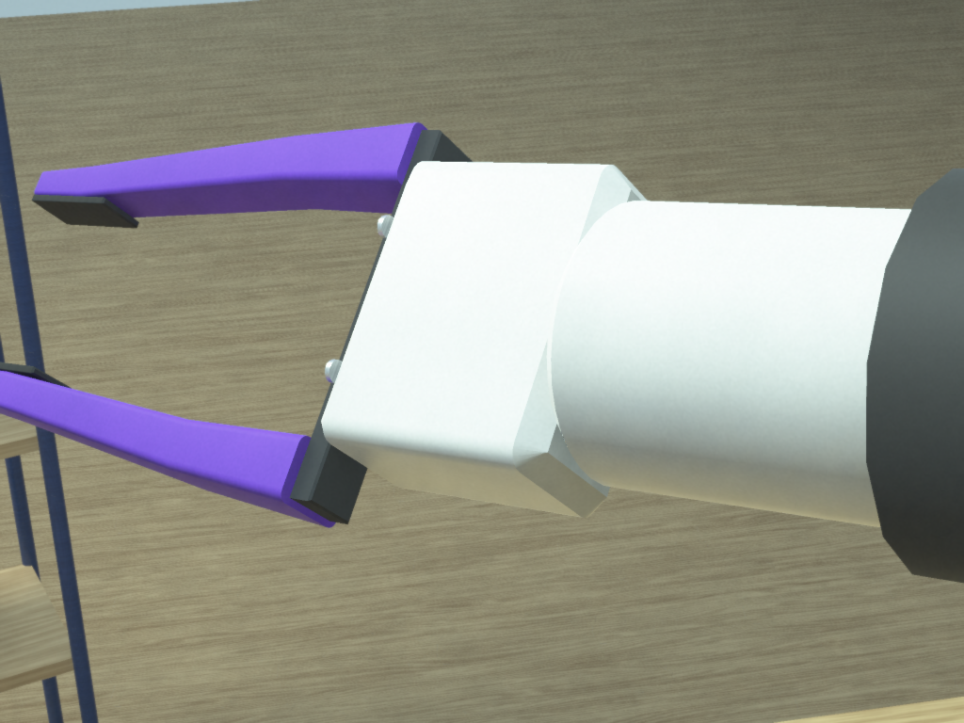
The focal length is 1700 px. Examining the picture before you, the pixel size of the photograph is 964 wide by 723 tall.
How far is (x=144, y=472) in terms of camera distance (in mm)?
2327

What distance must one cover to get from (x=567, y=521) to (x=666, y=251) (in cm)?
189.8

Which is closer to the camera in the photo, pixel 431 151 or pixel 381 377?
pixel 381 377

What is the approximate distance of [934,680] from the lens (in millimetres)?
1872

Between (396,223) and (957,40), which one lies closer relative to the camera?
(396,223)

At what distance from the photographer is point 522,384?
322 millimetres

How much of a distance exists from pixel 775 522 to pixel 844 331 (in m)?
1.932

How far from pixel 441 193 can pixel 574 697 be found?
5.122 feet

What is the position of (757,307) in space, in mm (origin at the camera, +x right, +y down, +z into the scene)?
(47, -9, 288)

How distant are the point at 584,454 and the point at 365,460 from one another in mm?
56

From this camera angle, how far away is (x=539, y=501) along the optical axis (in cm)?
33.7

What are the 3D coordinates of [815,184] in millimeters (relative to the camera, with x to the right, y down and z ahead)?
(641, -339, 3268)

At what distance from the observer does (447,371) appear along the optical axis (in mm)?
334

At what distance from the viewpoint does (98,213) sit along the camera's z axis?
1.439 feet

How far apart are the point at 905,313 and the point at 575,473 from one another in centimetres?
8.3

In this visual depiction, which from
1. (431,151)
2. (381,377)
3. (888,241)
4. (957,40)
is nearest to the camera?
(888,241)

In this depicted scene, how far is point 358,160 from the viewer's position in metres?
0.383

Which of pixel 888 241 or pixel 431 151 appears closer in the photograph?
pixel 888 241

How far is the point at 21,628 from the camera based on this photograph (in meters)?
1.580

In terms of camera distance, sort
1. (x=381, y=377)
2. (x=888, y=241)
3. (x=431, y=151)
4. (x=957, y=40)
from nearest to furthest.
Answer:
(x=888, y=241) → (x=381, y=377) → (x=431, y=151) → (x=957, y=40)

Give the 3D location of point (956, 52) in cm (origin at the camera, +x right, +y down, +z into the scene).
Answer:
(113.1, -73.6, 405.2)

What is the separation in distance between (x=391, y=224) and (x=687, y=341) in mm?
93

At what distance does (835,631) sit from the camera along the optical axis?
1958mm
